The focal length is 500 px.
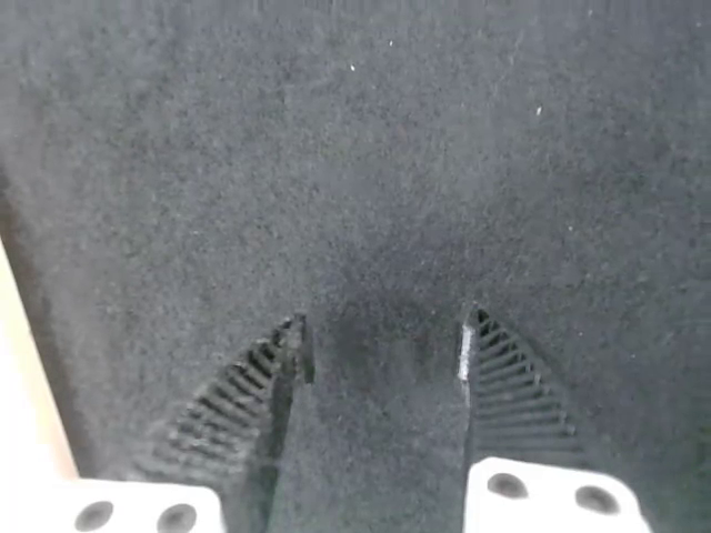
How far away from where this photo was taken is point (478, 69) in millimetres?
128

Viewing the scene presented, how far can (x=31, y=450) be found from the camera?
0.445 ft

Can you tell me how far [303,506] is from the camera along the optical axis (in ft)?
0.454

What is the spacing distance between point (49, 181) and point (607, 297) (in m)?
0.148

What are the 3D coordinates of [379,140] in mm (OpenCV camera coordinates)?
(8, -30, 129)

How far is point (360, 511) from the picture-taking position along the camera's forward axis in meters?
0.139

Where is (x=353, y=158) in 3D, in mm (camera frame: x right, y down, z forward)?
(1, -26, 130)

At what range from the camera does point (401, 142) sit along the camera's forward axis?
0.424 ft

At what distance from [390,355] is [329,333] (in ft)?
0.057

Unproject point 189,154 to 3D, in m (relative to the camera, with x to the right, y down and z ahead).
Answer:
(-0.041, -0.027, 0.130)

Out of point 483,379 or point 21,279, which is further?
point 21,279

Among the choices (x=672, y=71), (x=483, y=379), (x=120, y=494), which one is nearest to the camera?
(x=120, y=494)

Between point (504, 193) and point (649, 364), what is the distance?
60mm

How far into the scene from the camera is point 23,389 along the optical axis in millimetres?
134

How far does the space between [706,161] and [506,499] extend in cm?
10.5

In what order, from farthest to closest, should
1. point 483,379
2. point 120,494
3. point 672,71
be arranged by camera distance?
point 672,71
point 483,379
point 120,494

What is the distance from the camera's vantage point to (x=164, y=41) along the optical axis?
0.128 m

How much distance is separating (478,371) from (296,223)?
0.059 metres

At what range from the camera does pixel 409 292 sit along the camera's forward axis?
133mm

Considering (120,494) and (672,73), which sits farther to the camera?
(672,73)

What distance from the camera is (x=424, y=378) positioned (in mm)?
135

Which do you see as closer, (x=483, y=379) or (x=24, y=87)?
(x=483, y=379)

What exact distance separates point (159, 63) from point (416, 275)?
0.279ft
